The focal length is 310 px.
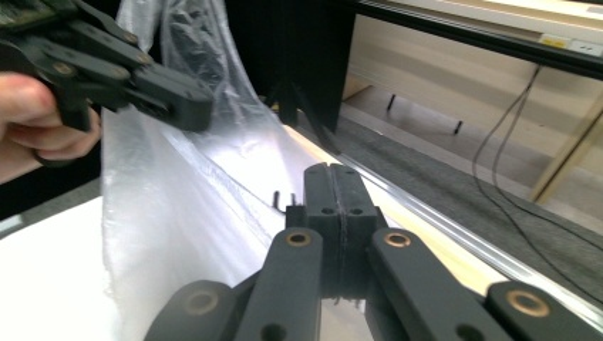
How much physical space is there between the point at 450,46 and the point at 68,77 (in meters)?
1.505

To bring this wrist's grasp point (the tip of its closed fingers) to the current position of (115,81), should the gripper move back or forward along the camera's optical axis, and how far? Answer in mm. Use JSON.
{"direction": "forward", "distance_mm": 39}

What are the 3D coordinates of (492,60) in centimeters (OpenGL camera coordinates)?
(78.0, 44.7, -124.8)

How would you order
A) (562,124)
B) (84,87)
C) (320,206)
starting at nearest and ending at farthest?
(320,206) → (84,87) → (562,124)

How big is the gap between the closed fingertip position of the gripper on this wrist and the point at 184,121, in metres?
0.093

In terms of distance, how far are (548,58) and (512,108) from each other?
55.7cm

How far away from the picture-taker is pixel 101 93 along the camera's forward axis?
15.3 centimetres

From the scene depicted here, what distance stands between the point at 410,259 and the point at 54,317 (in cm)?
46.4

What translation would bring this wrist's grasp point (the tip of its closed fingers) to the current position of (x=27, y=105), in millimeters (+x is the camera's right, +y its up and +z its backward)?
(-137, 37, -32)

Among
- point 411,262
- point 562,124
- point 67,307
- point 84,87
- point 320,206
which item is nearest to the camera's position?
point 411,262

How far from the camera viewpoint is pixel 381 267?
0.064 meters

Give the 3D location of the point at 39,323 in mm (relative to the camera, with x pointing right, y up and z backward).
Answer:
(-307, -180, -360)

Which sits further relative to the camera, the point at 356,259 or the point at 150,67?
the point at 150,67

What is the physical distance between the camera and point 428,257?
6.3 cm

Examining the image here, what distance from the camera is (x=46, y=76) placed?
5.53 inches

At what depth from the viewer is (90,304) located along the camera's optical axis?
37.6 cm

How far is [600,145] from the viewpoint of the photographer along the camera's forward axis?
3.805ft

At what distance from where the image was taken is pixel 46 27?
158 millimetres

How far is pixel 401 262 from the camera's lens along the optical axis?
6.2cm

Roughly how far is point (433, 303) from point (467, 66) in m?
1.531

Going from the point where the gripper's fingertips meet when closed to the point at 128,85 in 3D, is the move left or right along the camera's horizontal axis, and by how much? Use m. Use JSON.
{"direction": "left", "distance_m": 0.097}

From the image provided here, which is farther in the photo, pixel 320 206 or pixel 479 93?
pixel 479 93

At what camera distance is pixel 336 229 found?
0.080m

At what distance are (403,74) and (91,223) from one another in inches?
58.89

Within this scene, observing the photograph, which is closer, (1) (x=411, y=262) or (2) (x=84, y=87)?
(1) (x=411, y=262)

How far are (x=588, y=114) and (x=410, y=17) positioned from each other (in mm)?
763

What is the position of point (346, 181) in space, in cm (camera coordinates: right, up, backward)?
(1.5, -0.4, -10.1)
